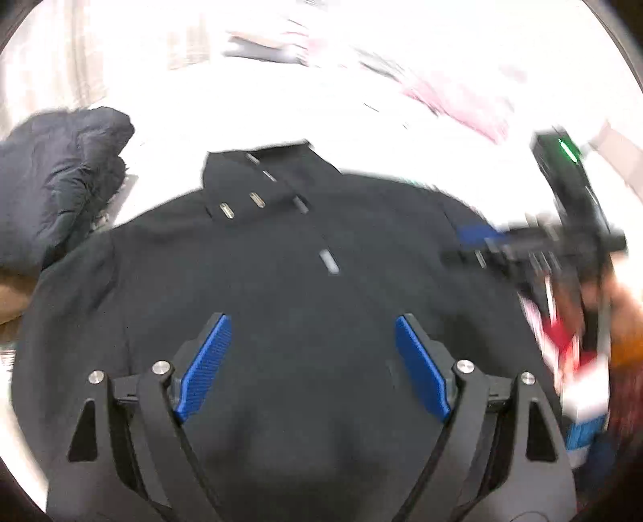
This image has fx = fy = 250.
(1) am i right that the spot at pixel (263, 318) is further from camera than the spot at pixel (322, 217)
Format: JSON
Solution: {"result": false}
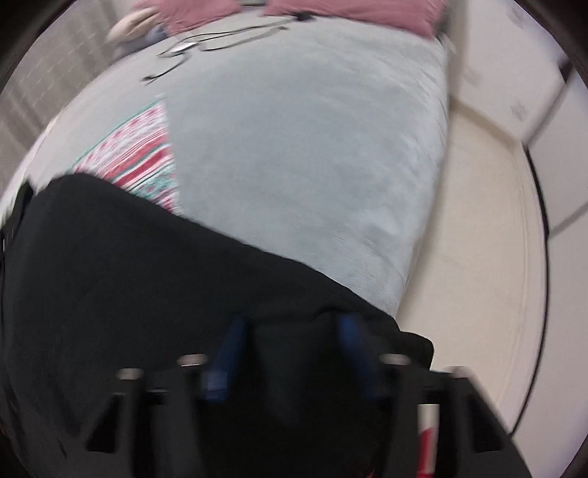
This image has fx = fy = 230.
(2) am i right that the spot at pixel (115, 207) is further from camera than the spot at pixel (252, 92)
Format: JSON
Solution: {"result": false}
